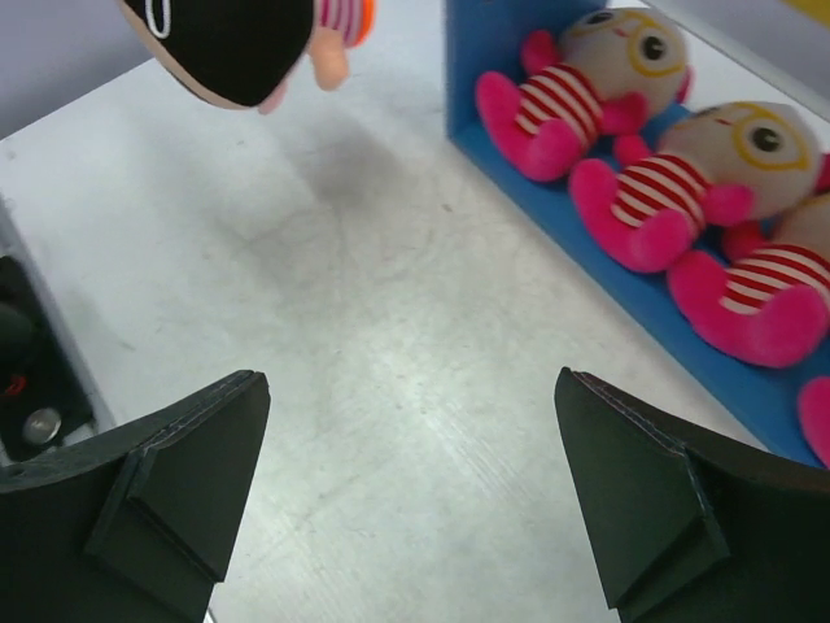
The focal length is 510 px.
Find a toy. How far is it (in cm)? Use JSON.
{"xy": [615, 70], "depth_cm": 42.5}
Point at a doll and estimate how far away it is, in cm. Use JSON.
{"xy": [735, 162], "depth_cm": 37.3}
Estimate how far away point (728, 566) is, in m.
0.07
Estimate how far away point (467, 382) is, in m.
0.42
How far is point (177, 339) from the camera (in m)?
0.45
